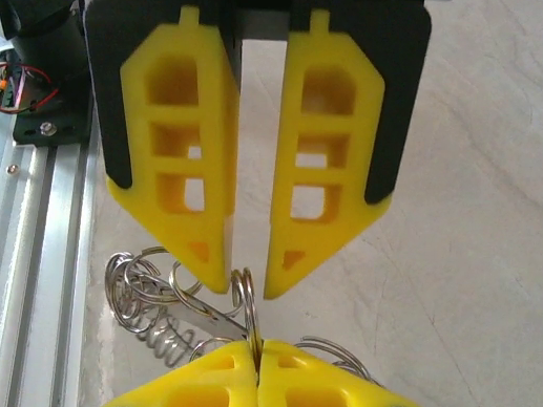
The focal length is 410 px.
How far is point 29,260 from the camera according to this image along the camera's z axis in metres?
0.318

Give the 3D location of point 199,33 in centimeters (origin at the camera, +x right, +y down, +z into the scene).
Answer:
(-1.4, -3.3, 7.9)

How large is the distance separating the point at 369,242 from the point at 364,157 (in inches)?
10.31

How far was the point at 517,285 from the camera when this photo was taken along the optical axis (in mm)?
324

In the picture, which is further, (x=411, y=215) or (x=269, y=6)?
(x=411, y=215)

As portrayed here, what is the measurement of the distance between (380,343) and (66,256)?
25.1 cm

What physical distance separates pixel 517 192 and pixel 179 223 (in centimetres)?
36.4

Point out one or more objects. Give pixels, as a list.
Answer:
- silvery ring [248, 298]

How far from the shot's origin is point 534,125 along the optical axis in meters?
0.412

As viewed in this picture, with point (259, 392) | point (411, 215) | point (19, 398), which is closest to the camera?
point (259, 392)

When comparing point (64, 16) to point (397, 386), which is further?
point (64, 16)

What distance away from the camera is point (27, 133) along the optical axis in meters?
0.377

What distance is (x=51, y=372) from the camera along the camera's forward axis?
0.907ft

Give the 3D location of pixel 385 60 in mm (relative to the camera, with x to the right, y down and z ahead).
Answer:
(22, -27, 80)

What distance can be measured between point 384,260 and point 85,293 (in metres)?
0.234

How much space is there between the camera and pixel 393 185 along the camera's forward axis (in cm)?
9.0

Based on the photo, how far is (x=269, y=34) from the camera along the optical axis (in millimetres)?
123

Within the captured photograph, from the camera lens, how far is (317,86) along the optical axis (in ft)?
0.283
